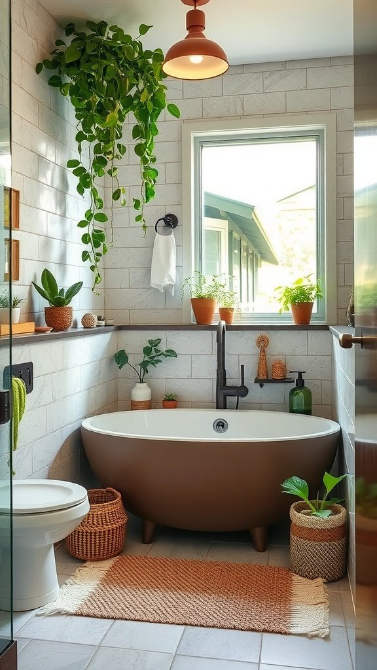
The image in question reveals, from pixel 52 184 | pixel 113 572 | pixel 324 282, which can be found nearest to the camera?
pixel 113 572

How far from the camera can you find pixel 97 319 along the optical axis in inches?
160

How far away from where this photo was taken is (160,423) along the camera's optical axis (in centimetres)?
398

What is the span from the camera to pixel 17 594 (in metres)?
2.59

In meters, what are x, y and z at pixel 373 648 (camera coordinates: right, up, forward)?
(0.35, -0.59, 1.16)

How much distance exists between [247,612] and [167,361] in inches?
77.9

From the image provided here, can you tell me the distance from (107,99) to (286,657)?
2.91 metres

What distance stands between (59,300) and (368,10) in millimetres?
2338

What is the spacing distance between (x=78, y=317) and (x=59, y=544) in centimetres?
136

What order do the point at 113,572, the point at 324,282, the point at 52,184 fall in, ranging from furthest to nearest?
the point at 324,282
the point at 52,184
the point at 113,572

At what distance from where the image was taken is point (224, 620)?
248 centimetres

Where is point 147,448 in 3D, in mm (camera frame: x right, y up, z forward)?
(-207, -574, 3125)

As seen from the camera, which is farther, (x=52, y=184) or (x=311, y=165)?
(x=311, y=165)

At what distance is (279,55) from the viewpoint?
13.1 feet

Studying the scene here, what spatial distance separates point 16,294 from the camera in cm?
307

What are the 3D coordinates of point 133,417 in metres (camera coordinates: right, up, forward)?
(-0.35, -0.52, 3.91)

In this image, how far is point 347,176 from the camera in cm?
403

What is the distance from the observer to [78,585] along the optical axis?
2.80 metres

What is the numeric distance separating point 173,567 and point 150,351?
157cm

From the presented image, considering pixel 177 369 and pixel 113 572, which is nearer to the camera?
pixel 113 572

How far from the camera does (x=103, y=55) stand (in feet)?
11.4

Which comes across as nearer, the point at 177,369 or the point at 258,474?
the point at 258,474

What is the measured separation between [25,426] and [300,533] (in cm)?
138
